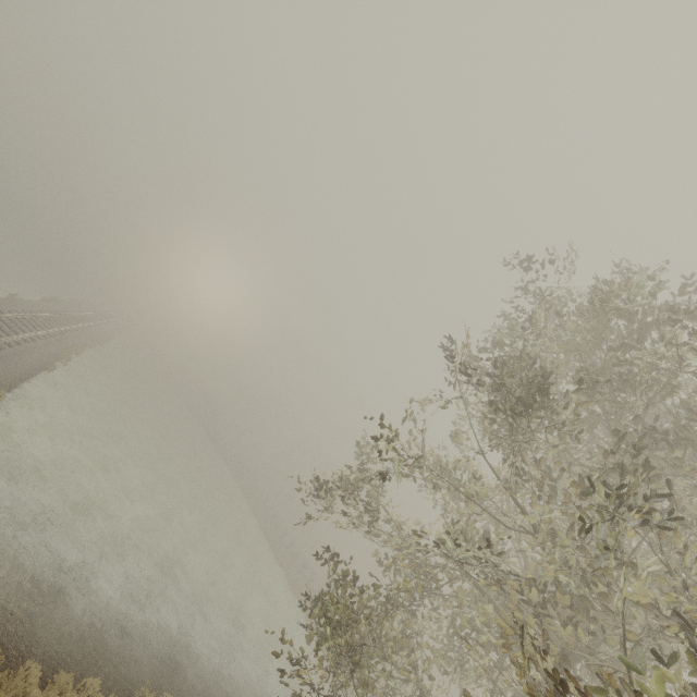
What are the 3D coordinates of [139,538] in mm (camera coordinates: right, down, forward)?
(-10379, 9458, 17344)

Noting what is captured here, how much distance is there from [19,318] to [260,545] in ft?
92.5

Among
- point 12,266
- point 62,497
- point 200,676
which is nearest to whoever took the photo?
point 200,676

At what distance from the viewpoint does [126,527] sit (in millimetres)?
17156

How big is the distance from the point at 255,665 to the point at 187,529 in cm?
949

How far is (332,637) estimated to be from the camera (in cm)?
710

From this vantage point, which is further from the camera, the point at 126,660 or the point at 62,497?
the point at 62,497

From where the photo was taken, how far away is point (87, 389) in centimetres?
2877

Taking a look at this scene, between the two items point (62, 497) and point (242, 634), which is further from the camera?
point (242, 634)

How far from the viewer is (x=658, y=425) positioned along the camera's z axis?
6426 millimetres

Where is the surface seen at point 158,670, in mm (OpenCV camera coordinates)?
(-6275, 10627, 11508)

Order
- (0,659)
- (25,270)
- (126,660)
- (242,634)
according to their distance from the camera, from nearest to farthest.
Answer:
(0,659) → (126,660) → (242,634) → (25,270)

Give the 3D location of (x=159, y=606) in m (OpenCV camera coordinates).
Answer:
(-7.75, 10.57, 14.30)

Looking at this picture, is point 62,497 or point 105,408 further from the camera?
point 105,408

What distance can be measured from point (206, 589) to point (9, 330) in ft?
62.0

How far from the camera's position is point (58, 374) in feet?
83.0

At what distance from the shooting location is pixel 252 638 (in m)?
18.8

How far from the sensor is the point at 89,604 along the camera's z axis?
37.1 feet

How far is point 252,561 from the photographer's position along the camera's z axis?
96.0 feet

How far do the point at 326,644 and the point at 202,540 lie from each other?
67.5 ft
